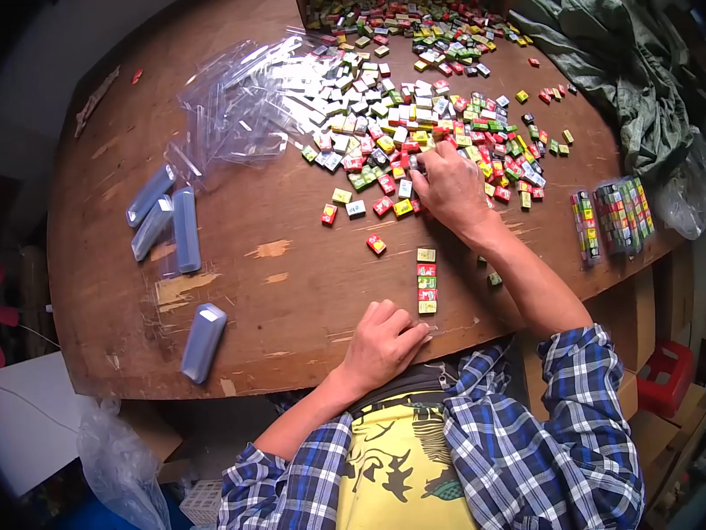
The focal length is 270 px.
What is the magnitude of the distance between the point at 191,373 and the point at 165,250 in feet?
0.713

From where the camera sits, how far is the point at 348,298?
0.384m

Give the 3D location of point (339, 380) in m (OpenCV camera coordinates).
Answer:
(-0.020, 0.154, 0.343)

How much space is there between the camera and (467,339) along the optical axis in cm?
37.3

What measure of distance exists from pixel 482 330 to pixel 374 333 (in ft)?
0.586

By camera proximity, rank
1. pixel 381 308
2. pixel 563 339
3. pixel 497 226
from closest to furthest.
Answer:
pixel 563 339, pixel 497 226, pixel 381 308

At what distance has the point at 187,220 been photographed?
1.229 ft

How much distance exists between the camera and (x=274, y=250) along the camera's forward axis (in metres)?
0.390

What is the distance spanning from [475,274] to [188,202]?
464 mm

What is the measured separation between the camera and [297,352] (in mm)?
388

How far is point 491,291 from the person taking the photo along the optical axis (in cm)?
37.2

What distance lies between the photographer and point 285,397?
1.465 ft

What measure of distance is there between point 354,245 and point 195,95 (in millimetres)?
437

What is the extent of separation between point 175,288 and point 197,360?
0.424 ft

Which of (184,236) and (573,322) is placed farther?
(184,236)

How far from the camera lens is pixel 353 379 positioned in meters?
0.334

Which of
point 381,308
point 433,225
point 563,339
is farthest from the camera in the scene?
point 433,225

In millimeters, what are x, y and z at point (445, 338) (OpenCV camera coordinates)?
(136, 108, 375)

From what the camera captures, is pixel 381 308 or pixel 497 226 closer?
pixel 497 226

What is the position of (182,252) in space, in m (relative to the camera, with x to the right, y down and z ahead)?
(-0.274, -0.021, 0.375)

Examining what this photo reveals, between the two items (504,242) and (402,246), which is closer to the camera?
(504,242)

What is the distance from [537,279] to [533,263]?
0.065 feet

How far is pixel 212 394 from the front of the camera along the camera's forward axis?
0.396 metres
